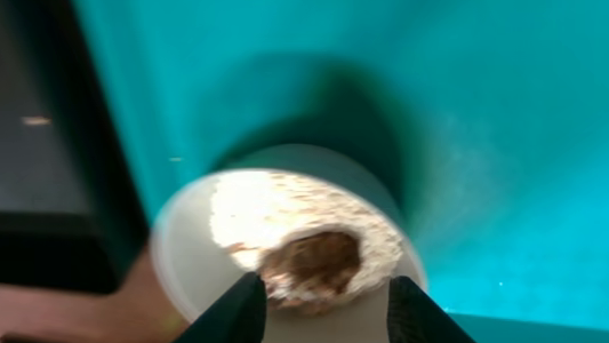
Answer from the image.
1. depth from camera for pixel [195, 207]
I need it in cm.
18.1 centimetres
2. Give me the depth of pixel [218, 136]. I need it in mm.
193 millimetres
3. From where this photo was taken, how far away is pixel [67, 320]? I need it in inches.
12.7 inches
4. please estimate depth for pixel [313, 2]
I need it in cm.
14.9 centimetres
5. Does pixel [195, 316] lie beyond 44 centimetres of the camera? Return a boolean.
false
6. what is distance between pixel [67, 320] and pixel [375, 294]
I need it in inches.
10.8 inches
